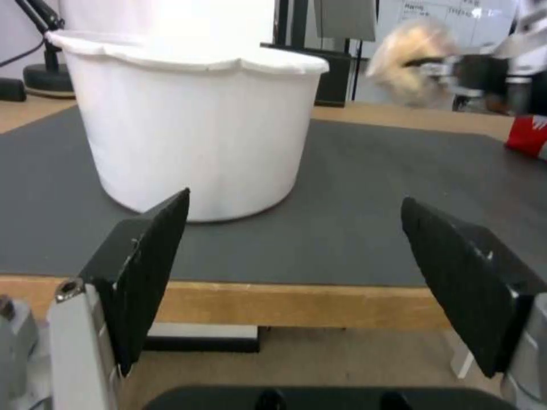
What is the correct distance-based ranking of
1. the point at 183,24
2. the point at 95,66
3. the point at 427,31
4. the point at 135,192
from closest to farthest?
the point at 95,66
the point at 135,192
the point at 427,31
the point at 183,24

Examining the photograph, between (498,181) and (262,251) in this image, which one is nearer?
(262,251)

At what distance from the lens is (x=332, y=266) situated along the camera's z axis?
0.634ft

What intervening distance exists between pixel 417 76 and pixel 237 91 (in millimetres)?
242

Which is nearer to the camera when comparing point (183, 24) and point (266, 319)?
point (266, 319)

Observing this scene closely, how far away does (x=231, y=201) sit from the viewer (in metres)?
0.216

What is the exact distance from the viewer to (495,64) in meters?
0.269

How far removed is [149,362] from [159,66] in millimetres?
1068

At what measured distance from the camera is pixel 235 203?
218 millimetres

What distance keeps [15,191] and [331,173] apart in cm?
29.8

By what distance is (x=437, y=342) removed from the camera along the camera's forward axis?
3.990 ft

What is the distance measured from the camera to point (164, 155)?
18.8 cm

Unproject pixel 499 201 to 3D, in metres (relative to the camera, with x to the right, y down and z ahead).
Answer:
(0.248, -0.004, 0.298)

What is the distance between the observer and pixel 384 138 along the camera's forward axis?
0.475 metres

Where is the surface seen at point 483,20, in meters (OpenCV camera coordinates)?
(2.027, -1.346, 2.631)

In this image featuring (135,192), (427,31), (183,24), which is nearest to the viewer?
(135,192)

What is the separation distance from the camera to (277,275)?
7.16 inches

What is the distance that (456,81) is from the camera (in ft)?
0.935

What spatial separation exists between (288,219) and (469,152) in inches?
15.10

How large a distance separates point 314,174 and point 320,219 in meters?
0.085

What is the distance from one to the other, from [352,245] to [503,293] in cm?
13.8

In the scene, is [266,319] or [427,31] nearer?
[266,319]

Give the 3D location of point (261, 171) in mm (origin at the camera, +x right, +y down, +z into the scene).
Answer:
(-9, -20, 217)
